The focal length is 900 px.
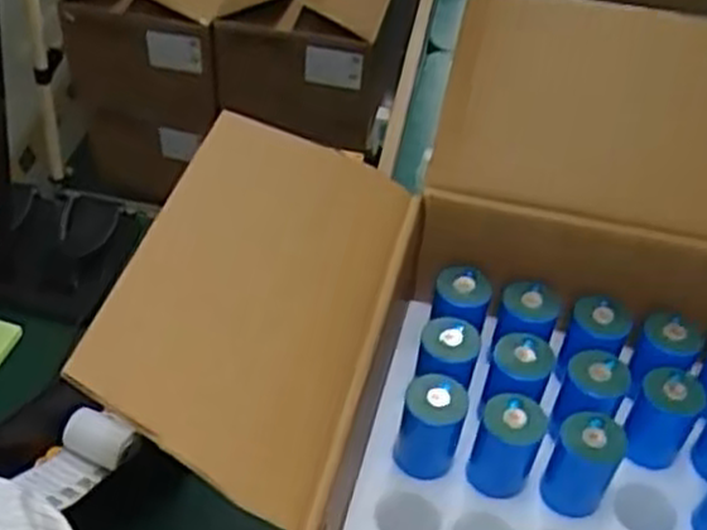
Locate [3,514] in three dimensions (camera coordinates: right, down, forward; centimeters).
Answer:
(-14.2, 10.1, 35.6)

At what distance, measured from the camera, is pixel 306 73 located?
5.194 feet

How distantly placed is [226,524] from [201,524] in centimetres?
2.1

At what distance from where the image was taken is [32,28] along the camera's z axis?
4.840 feet

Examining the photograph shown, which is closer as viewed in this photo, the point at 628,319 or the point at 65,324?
the point at 628,319

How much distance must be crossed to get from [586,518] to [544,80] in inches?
13.42

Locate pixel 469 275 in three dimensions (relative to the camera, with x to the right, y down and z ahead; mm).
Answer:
(76, 7, 594)

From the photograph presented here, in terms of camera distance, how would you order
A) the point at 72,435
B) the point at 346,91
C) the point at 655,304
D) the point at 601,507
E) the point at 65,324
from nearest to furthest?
1. the point at 601,507
2. the point at 655,304
3. the point at 72,435
4. the point at 65,324
5. the point at 346,91

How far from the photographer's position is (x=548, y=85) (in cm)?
72.0

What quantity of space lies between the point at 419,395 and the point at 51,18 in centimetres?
129.3

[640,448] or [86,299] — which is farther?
[86,299]

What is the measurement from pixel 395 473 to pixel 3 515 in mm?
259

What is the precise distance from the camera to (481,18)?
618mm

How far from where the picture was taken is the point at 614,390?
0.55 meters

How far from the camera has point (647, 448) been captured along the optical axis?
0.58 m

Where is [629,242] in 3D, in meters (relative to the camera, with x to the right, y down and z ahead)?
(0.178, -0.014, 0.588)

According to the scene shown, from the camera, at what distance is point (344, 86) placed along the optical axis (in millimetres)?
1534

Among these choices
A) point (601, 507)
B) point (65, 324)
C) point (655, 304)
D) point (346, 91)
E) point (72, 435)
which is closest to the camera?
point (601, 507)

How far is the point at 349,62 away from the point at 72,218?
29.62 inches

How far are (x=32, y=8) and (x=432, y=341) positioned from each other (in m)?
1.13

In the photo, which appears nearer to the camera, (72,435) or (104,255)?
(72,435)

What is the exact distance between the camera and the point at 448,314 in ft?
1.89

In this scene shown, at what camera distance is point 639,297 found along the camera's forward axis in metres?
0.62
